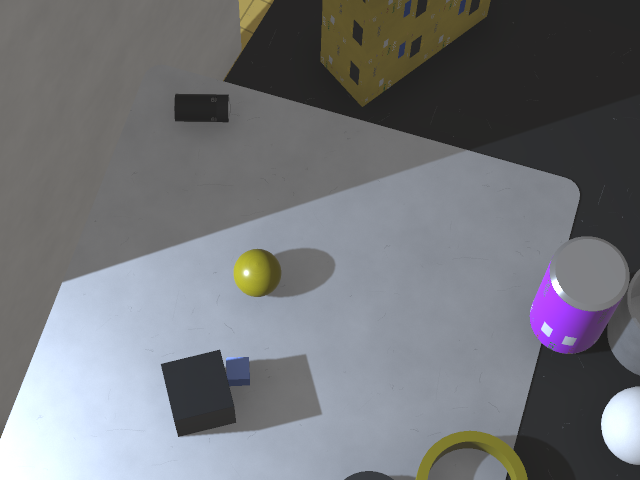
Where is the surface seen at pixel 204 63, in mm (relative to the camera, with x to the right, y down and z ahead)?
(-163, -249, 2168)

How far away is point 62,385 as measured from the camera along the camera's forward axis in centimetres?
134.5

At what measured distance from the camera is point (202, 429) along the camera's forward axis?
1.327 metres

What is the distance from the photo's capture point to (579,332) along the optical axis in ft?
4.281

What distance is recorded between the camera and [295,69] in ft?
4.815

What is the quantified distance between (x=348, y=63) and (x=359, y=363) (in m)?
0.276

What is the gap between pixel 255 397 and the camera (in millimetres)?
1344

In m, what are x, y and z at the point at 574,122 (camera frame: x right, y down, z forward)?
(0.240, -0.111, 1.452)

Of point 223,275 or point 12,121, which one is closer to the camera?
point 223,275

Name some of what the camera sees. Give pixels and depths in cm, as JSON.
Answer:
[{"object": "block", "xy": [199, 393], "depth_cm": 129.1}, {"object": "can", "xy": [579, 294], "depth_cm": 125.5}]

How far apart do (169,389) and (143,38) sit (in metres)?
0.703

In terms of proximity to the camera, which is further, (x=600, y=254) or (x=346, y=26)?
(x=346, y=26)

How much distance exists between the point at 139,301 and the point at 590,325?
1.306 ft

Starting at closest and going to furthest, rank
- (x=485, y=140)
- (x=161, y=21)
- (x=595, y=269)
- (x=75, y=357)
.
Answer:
(x=595, y=269) < (x=75, y=357) < (x=485, y=140) < (x=161, y=21)

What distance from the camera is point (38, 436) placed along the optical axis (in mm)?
1327

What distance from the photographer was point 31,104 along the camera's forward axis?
164.7cm

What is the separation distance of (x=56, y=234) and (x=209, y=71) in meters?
0.411

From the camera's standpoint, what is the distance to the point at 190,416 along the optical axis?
4.210 feet
